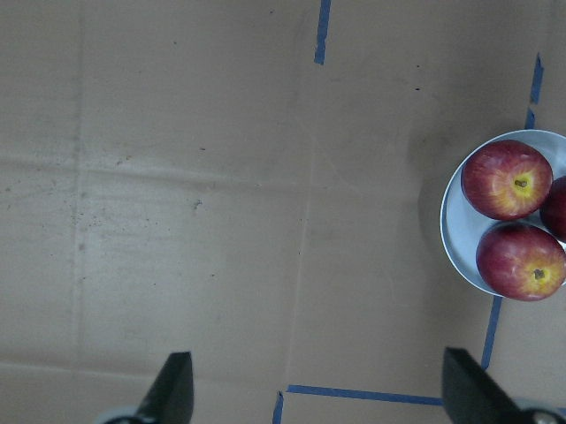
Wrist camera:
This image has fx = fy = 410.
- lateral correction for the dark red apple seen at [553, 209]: Right.
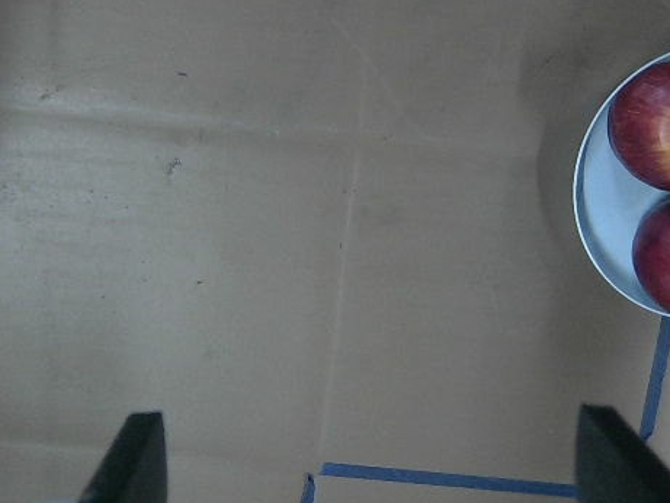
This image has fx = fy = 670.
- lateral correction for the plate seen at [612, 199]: Right.
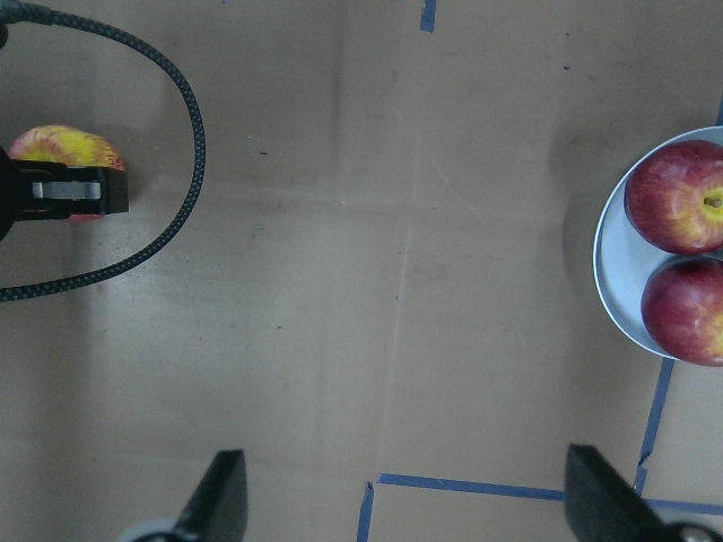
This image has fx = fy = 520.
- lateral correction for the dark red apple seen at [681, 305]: Right.
